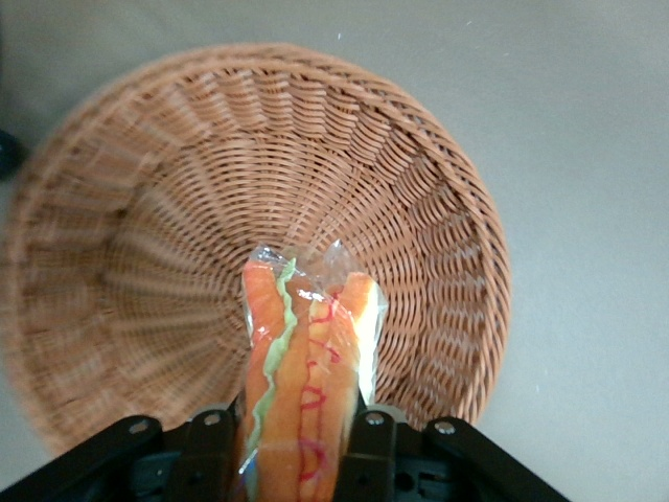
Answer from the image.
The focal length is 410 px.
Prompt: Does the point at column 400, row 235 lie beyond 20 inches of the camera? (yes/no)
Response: No

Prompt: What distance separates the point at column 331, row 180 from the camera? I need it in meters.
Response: 0.263

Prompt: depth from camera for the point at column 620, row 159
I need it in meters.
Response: 0.291

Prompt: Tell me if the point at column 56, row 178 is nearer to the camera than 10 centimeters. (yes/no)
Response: No

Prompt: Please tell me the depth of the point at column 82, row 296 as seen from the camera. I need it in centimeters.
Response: 25.5

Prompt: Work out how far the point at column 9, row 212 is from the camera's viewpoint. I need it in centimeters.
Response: 21.7

